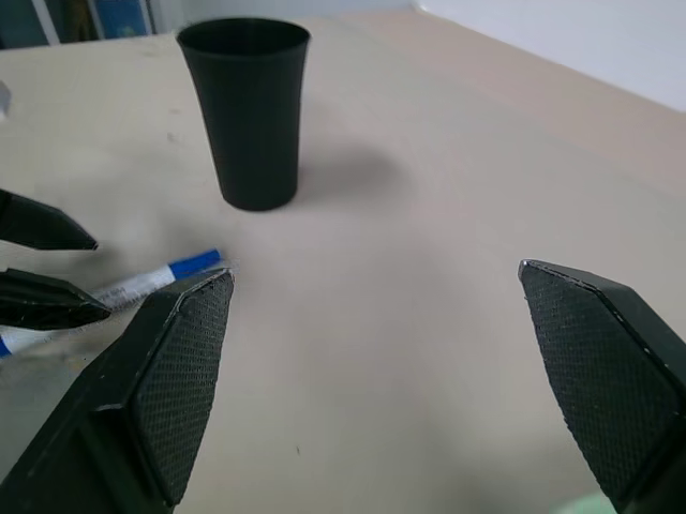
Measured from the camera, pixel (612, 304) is 7.1 centimetres away.
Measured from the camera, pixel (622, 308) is 7.0 centimetres away.
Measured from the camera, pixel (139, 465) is 6.2 centimetres away.
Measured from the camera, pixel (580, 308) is 7.8 centimetres away.
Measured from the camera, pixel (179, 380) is 7.0 centimetres away.
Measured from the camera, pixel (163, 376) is 6.5 centimetres away.
